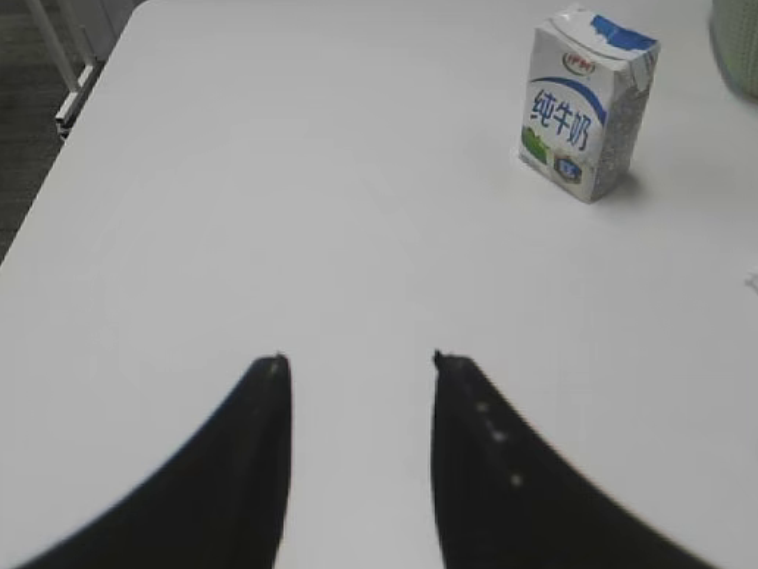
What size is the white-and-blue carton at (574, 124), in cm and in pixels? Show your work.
Physical span ≈ 10.7 cm
Endpoints: (558, 184), (604, 17)
Span in the image = √((604 - 558)² + (184 - 17)²) = 173 px
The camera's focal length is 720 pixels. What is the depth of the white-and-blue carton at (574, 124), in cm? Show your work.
Distance from the camera = focal length × physical span / span in the image = 720 × 10.7 / 173 = 44.5 cm
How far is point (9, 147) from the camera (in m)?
1.630
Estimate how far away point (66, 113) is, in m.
1.576
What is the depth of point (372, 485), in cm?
35.1
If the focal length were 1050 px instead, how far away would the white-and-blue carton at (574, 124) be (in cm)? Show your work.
Distance from the camera = focal length × physical span / span in the image = 1050 × 10.7 / 173 = 64.9 cm
